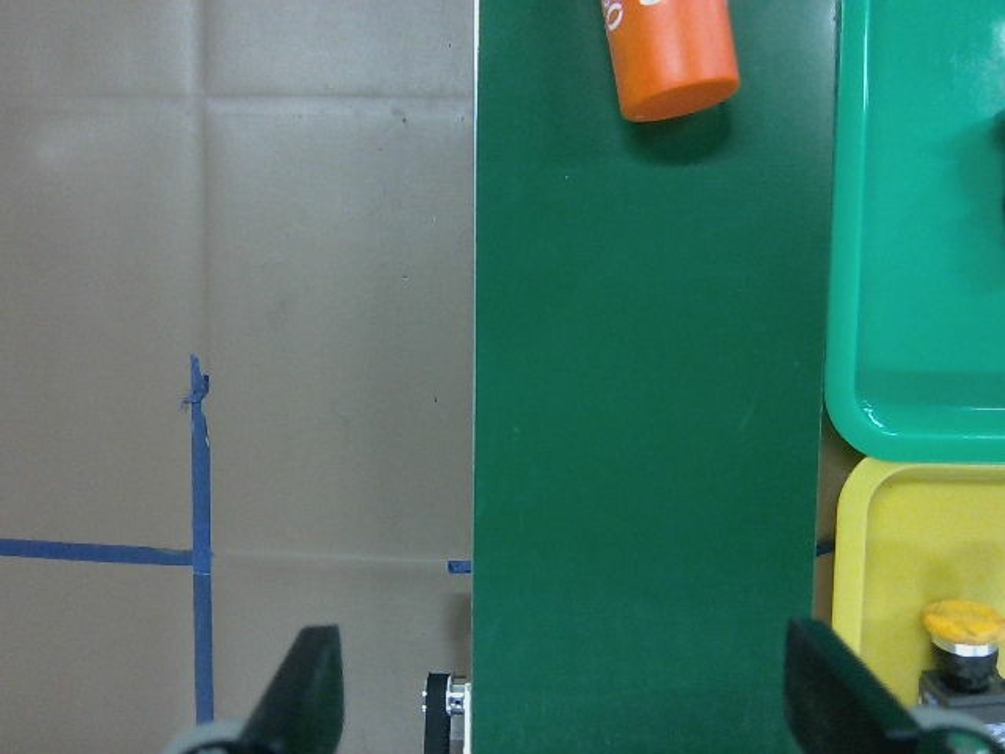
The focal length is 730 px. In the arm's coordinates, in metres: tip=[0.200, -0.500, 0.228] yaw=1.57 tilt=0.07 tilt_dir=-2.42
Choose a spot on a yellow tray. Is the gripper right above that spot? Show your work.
Yellow tray: at (919, 525)
Going straight down, the gripper lands at: (551, 497)
Error right in the picture ≈ 0.192 m
Error up in the picture ≈ -0.031 m
Picture right, in the arm's axes = (cos(yaw), sin(yaw)) = (cos(1.57), sin(1.57)) = (0.001, 1.000)
Picture up, in the arm's axes = (-sin(yaw), cos(yaw)) = (-1.000, 0.001)
Move = error right * picture right + error up * picture up = 0.192 * (0.001, 1.000) + (-0.031) * (-1.000, 0.001) = (0.031, 0.192) m
New position = tip + move = (0.200, -0.500) + (0.031, 0.192) = (0.231, -0.308) m
Distance to move = sqrt(0.031^2 + 0.192^2) = 0.194 m
Lined up (within 0.02 m)? 0.194 >= 0.02, so no
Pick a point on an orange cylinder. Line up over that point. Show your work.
Orange cylinder: at (671, 46)
Going straight down, the gripper lands at: (551, 497)
Error right in the picture ≈ 0.046 m
Error up in the picture ≈ 0.176 m
Picture right, in the arm's axes = (cos(yaw), sin(yaw)) = (cos(1.57), sin(1.57)) = (0.001, 1.000)
Picture up, in the arm's axes = (-sin(yaw), cos(yaw)) = (-1.000, 0.001)
Move = error right * picture right + error up * picture up = 0.046 * (0.001, 1.000) + 0.176 * (-1.000, 0.001) = (-0.176, 0.046) m
New position = tip + move = (0.200, -0.500) + (-0.176, 0.046) = (0.024, -0.454) m
Distance to move = sqrt((-0.176)^2 + 0.046^2) = 0.182 m
Already lined up (within 0.02 m)? 0.182 >= 0.02, so no
